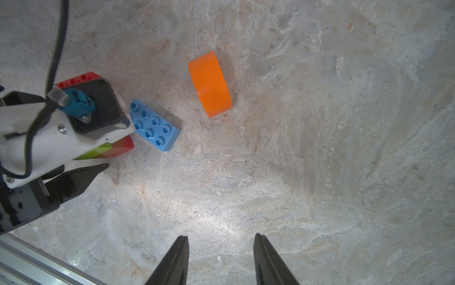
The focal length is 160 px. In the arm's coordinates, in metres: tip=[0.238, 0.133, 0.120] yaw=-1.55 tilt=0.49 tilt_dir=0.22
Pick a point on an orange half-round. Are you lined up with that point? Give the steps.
Orange half-round: pixel (204, 68)
Spot straight below the gripper: (230, 194)
Gap right in the image ≈ -0.025 m
Gap up in the image ≈ 0.131 m
Image right, in the arm's axes = (cos(yaw), sin(yaw)) = (cos(-1.55), sin(-1.55)) = (0.021, -1.000)
Image up, in the arm's axes = (-sin(yaw), cos(yaw)) = (1.000, 0.021)
Move = gap right × image right + gap up × image up = -0.025 × (0.021, -1.000) + 0.131 × (1.000, 0.021) = (0.130, 0.028) m
Goal = tip + move = (0.238, 0.133) + (0.130, 0.028) = (0.368, 0.161) m
Length of the move = √(0.130² + 0.028²) = 0.133 m
Lined up (within 0.02 m)? 0.133 ≥ 0.02, so no
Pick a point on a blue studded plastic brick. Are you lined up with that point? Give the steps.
Blue studded plastic brick: pixel (154, 128)
Spot straight below the gripper: (230, 194)
Gap right in the image ≈ -0.091 m
Gap up in the image ≈ 0.077 m
Image right, in the arm's axes = (cos(yaw), sin(yaw)) = (cos(-1.55), sin(-1.55)) = (0.021, -1.000)
Image up, in the arm's axes = (-sin(yaw), cos(yaw)) = (1.000, 0.021)
Move = gap right × image right + gap up × image up = -0.091 × (0.021, -1.000) + 0.077 × (1.000, 0.021) = (0.075, 0.093) m
Goal = tip + move = (0.238, 0.133) + (0.075, 0.093) = (0.313, 0.226) m
Length of the move = √(0.075² + 0.093²) = 0.119 m
Lined up (within 0.02 m)? 0.119 ≥ 0.02, so no
